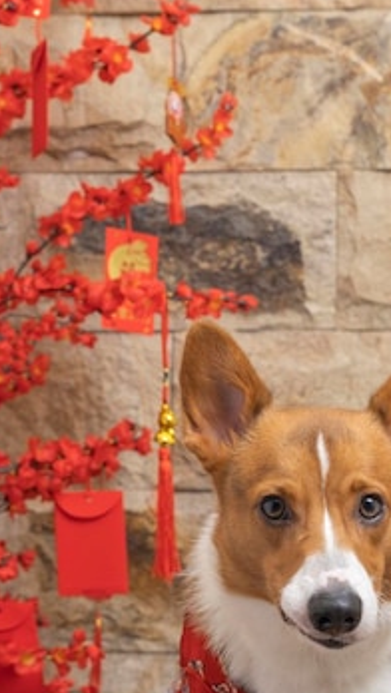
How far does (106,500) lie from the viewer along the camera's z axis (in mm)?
2308

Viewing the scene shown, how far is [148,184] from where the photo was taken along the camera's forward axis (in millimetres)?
2291

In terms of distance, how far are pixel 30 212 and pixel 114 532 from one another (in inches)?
23.1

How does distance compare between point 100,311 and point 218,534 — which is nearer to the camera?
point 218,534

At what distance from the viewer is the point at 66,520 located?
2302mm

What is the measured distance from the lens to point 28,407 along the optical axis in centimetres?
259

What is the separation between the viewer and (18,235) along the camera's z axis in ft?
8.52

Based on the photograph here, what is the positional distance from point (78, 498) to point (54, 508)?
76mm

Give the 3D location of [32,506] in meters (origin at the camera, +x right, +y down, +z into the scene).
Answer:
(-0.27, 0.26, 2.61)

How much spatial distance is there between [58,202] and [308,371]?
19.4 inches

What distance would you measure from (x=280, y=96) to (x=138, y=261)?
43 cm

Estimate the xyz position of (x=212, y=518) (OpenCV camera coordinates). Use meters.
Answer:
(0.02, 0.18, 1.70)

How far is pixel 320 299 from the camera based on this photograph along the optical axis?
8.36ft

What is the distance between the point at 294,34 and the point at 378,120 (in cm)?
19

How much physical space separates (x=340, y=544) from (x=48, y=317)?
3.10 feet

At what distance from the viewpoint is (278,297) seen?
100 inches

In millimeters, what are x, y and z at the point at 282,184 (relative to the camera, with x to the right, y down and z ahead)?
(140, -263, 2560)

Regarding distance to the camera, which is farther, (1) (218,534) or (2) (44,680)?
(2) (44,680)

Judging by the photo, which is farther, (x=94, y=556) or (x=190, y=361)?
(x=94, y=556)

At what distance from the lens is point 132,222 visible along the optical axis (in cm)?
257

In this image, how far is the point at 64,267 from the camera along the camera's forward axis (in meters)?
2.39
